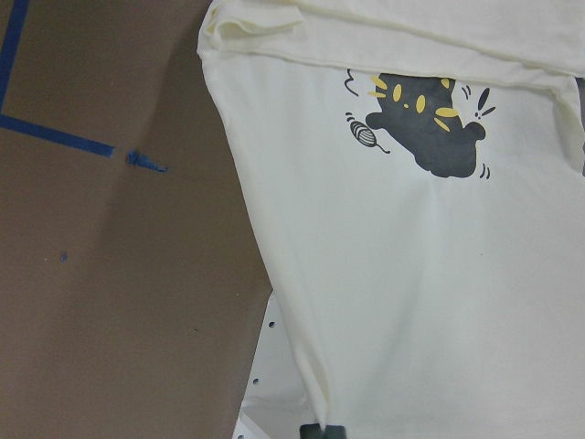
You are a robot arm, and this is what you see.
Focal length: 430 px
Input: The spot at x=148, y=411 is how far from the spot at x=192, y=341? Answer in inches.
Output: Roughly 3.0 in
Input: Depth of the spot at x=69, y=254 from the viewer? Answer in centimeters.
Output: Roughly 36.3 cm
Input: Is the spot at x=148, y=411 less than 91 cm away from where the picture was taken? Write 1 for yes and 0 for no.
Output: 1
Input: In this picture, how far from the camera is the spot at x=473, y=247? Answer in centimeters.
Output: Roughly 36.2 cm
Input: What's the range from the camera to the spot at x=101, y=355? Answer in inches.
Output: Roughly 15.1 in
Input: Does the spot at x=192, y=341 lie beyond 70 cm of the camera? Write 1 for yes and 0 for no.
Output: 0
